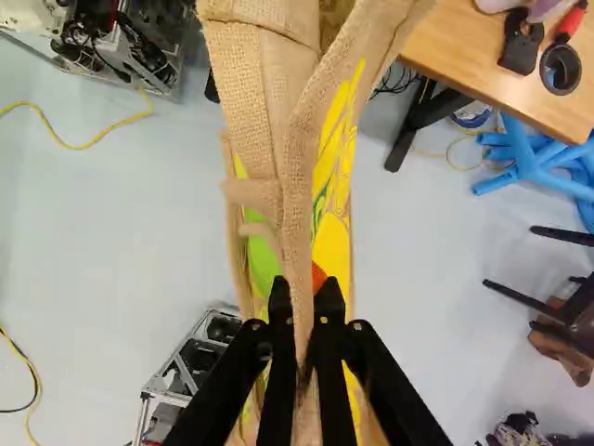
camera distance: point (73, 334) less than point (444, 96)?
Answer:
no
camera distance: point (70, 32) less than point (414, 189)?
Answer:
yes
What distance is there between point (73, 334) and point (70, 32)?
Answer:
136.6 cm
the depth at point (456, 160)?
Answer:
110.1 cm
